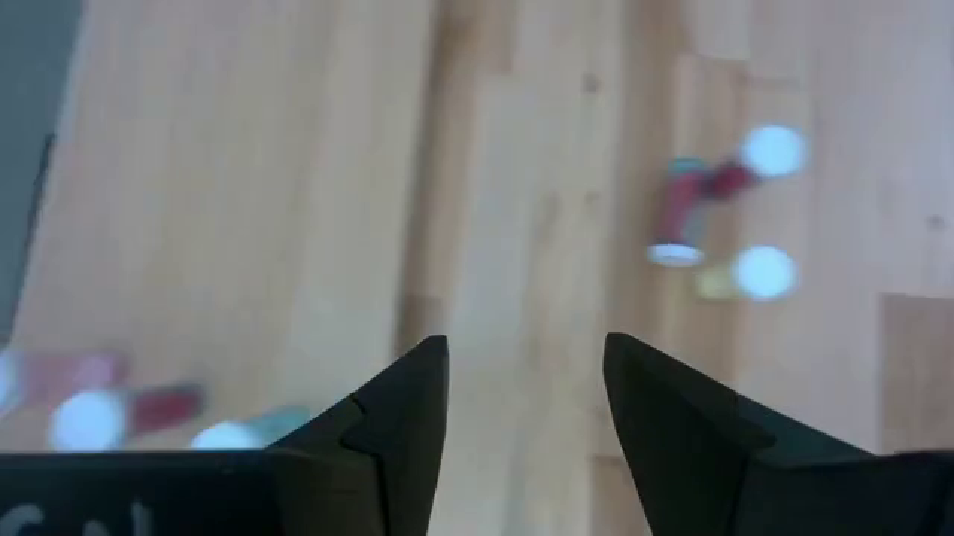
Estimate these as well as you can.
### Which direction along each gripper axis, and how far, to get the fingertips on the white cap at x=91, y=419 (cm)?
16.3 to the left, then 6.3 down, then 6.0 forward

